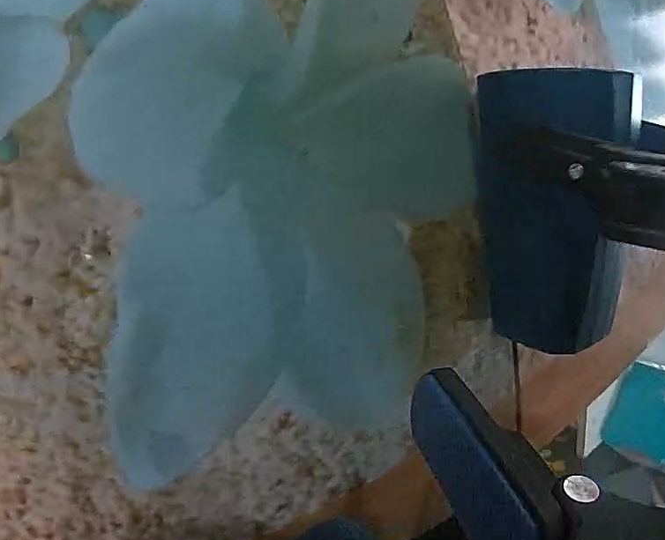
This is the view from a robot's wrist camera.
Prompt: From the surface at x=452, y=351, how far is the surface at x=597, y=459? Answer in inches. Number only.
Response: 28.0

Prompt: Does the surface at x=263, y=262 fall at a range of less than 4 in from the camera?
Response: No

Prompt: Which is the far one, the surface at x=403, y=320 or the surface at x=244, y=354?
Response: surface at x=403, y=320

Prompt: Who is nearer to the camera, the surface at x=452, y=351 or the surface at x=597, y=459?
Response: surface at x=452, y=351

Prompt: I'd like to know the distance between the surface at x=244, y=354 and the surface at x=392, y=323. Answer in inches. Number only.
Response: 2.6

Prompt: distance from camera to the surface at x=313, y=360? Answer in inches. Number only.
Response: 8.4

Prompt: Is the surface at x=392, y=323 nearer than 20 in to the camera or not?
Response: Yes

Prompt: Could you work out the distance between the surface at x=313, y=360 and the surface at x=263, y=262? Answer in inches. Number only.
Response: 1.8

